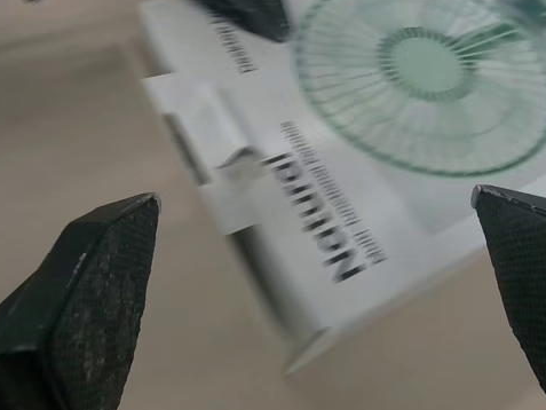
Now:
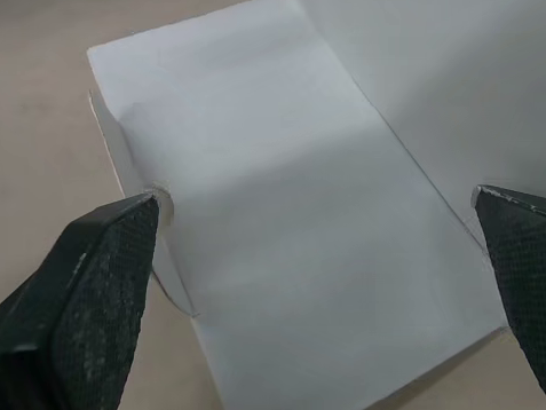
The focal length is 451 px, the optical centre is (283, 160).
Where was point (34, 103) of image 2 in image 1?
out of view
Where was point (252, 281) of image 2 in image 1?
hidden
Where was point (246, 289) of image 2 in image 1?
hidden
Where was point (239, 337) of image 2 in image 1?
out of view
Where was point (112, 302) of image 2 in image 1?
on the gripper
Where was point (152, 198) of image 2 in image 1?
on the gripper
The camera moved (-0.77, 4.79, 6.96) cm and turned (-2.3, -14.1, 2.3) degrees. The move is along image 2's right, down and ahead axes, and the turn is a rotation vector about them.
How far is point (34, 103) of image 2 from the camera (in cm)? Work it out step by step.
In image 1: out of view, so can't triangulate
Estimated depth ≈ 16.5 cm
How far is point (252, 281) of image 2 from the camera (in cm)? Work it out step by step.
In image 1: hidden, so can't triangulate
Estimated depth ≈ 12.3 cm
